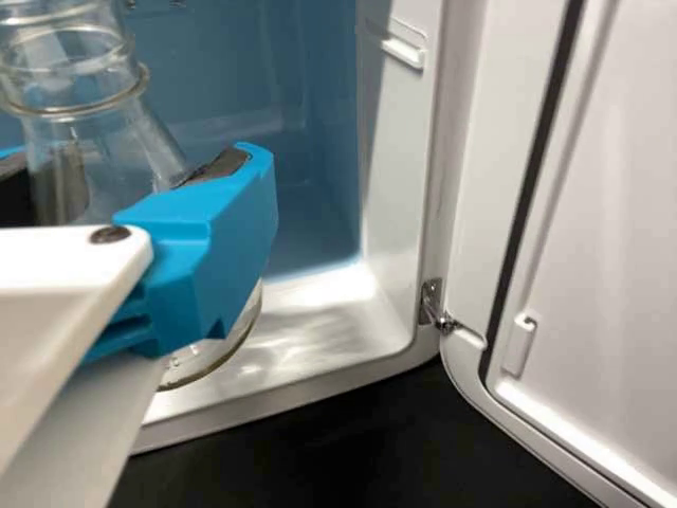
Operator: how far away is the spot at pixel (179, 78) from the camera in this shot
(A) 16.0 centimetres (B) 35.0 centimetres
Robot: B
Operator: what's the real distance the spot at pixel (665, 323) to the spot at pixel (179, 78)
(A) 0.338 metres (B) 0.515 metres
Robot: A
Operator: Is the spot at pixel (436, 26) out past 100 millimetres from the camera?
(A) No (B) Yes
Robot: B
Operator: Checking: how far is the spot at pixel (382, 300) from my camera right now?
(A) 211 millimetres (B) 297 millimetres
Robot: B
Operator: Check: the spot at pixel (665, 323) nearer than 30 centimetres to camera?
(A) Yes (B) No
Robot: A
